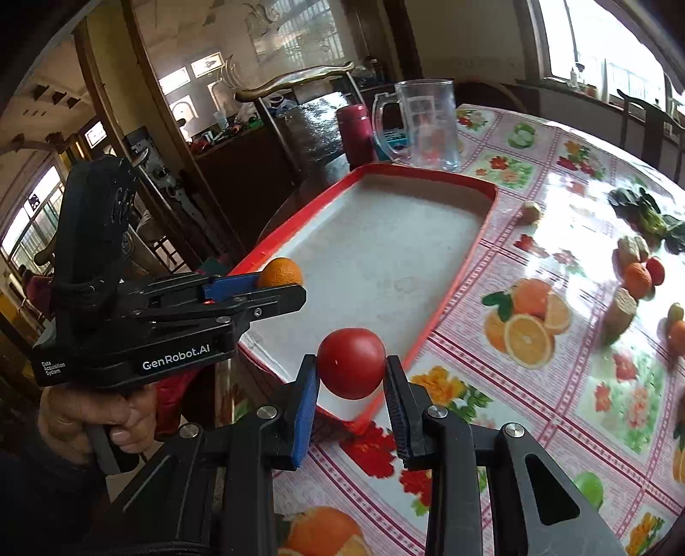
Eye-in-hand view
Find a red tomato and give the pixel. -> x=351, y=362
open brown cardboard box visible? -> No
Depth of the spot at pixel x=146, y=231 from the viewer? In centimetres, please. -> 140.0cm
